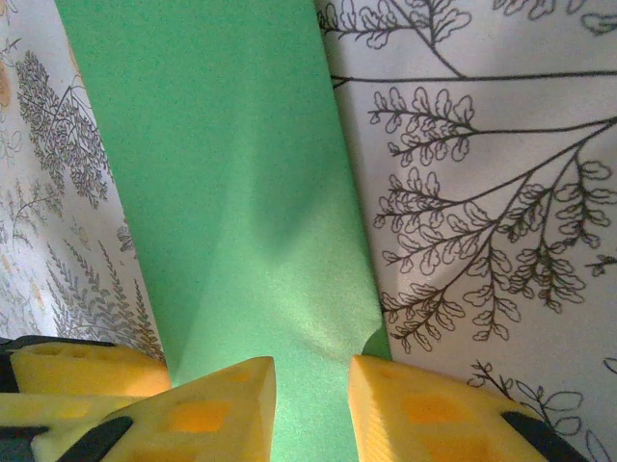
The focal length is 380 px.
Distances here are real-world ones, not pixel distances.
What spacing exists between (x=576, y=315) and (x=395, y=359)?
0.04 meters

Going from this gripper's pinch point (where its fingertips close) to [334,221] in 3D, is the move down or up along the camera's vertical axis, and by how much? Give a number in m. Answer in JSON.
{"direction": "up", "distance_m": 0.038}

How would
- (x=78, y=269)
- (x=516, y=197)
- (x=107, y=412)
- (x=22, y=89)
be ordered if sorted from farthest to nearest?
(x=78, y=269)
(x=22, y=89)
(x=107, y=412)
(x=516, y=197)

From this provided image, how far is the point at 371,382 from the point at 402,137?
48 mm

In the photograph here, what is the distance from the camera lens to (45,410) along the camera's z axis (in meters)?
0.11

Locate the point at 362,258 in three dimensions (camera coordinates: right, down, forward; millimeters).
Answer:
(11, 6, 80)

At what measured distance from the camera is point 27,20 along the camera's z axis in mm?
144

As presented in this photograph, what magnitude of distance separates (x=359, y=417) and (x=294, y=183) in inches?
2.22

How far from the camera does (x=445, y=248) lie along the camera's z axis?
0.226 ft

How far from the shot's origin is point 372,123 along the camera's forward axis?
7.0 centimetres

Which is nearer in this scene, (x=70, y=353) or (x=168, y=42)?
(x=168, y=42)

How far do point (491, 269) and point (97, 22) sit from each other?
130 millimetres

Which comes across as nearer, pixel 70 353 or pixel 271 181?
pixel 271 181

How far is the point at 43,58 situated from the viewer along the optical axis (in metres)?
0.14

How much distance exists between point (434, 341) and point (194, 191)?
75 millimetres

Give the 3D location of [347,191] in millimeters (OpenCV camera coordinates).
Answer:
(7, -8, 77)

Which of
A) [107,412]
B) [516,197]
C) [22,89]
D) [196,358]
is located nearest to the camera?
[516,197]

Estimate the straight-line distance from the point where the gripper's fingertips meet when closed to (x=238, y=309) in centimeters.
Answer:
3.3

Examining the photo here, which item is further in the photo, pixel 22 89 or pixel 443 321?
pixel 22 89

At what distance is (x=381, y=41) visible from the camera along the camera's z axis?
0.212ft

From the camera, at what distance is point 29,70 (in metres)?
0.16

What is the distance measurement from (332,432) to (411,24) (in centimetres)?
10.1

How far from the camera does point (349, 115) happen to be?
7.3 cm

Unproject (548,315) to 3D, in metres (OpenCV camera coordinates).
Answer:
(0.039, 0.014, 0.062)

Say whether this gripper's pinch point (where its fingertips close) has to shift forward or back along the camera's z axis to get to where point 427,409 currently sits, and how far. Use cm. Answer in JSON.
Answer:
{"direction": "back", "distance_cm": 2.3}

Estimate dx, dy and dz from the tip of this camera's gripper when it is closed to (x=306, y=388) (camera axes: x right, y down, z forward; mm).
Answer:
(-3, 9, 12)

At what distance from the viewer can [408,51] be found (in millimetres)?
63
